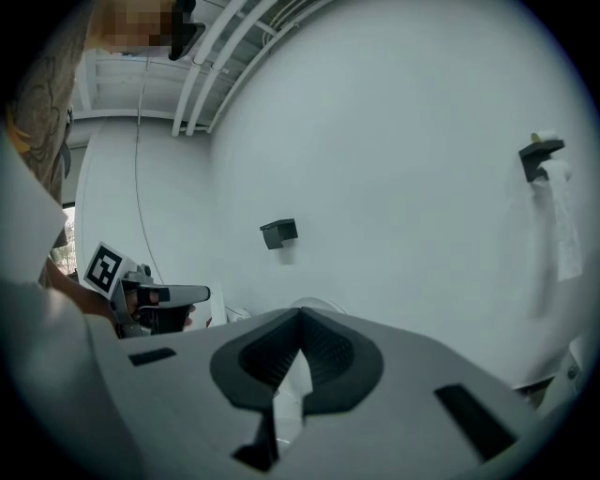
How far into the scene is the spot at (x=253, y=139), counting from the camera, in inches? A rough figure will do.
Relative to the camera, the spot at (x=253, y=139) sits at a depth of 33 in.
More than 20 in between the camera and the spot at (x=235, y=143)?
yes
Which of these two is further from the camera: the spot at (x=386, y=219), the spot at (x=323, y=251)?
Of the spot at (x=386, y=219) and the spot at (x=323, y=251), the more remote from the camera is the spot at (x=323, y=251).
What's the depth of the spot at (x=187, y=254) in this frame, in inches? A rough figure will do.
The depth at the spot at (x=187, y=254) is 47 in.
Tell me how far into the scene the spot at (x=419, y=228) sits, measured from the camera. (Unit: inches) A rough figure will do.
From the viewpoint of this photo, the spot at (x=419, y=228) is 15 in away.
